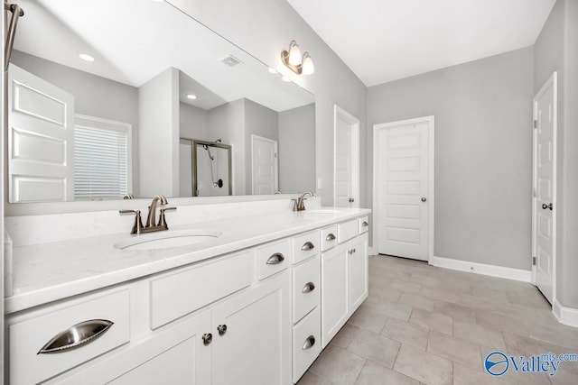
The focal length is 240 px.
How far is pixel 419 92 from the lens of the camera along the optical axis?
328 centimetres

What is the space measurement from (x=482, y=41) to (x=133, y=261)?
145 inches

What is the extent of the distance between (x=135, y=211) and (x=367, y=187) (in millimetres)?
3290

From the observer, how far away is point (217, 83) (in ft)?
4.66

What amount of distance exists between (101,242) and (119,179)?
0.30 m

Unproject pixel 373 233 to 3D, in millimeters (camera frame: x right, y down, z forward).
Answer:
(1324, 637, 3688)

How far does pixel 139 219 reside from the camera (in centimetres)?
102

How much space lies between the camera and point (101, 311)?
0.54 m

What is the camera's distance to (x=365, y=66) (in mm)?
3111

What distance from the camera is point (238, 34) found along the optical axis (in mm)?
1577

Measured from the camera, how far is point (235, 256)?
0.85 m

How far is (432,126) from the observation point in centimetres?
318

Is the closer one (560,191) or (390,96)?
(560,191)

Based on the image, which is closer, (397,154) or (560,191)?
(560,191)

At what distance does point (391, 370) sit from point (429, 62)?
3.38m

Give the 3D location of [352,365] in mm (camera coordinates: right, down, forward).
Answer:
(382, 1040, 1411)

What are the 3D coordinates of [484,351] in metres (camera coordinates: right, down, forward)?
(1.27, 1.03, 1.53)

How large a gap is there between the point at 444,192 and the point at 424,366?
2383 mm

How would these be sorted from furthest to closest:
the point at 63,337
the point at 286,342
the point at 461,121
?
the point at 461,121, the point at 286,342, the point at 63,337

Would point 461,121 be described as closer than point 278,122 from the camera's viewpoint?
No

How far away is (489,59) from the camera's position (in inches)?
111

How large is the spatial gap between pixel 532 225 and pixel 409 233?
127 centimetres

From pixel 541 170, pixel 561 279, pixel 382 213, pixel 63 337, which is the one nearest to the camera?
pixel 63 337
